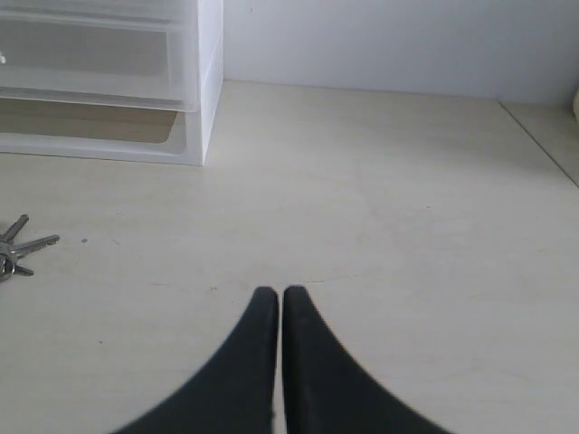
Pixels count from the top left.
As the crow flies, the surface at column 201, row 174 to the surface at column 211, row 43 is 5.6 inches.
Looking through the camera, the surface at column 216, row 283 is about 12.8 inches away.
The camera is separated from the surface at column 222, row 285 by 12.8 inches.
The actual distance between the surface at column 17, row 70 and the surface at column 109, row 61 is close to 3.3 inches.
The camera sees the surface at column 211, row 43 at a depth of 18.2 inches.
